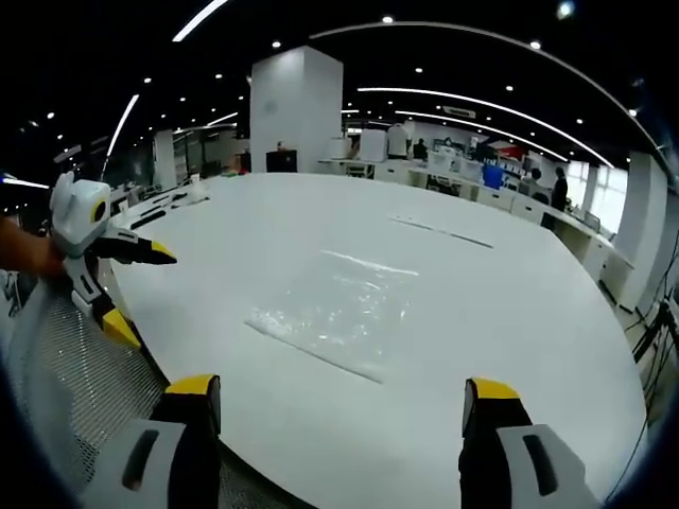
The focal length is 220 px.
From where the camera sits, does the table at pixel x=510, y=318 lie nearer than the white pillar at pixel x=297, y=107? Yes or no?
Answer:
Yes.
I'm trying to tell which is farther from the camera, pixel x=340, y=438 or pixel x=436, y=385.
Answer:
Pixel x=436, y=385, it's more distant.
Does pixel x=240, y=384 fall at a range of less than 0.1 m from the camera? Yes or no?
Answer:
No.
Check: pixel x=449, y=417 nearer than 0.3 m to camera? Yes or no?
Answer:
Yes.
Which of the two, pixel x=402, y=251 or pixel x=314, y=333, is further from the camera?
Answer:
Looks like pixel x=402, y=251.
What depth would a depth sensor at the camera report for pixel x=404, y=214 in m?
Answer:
About 0.627 m.
